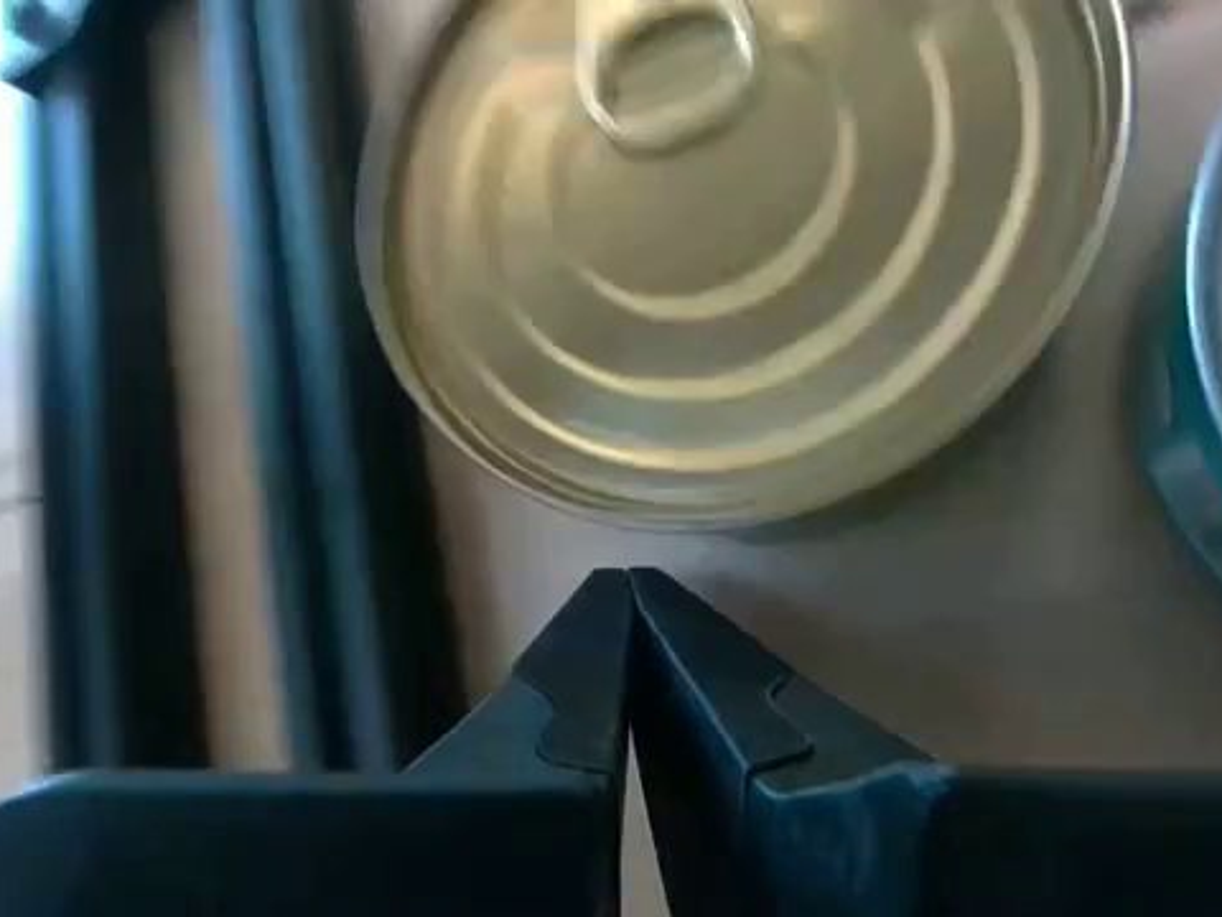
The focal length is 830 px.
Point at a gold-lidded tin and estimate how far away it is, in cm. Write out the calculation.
Pixel: (737, 212)
Edge pixels: (362, 263), (1090, 263)
Apparent size = 1090 - 362 = 728 px
Actual size ≈ 8.6 cm
Distance from the camera = focal length × actual size / apparent size = 830 × 8.6 / 728 = 9.8 cm
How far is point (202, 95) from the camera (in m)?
0.159
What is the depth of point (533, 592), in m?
0.130
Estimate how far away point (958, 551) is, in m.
0.108
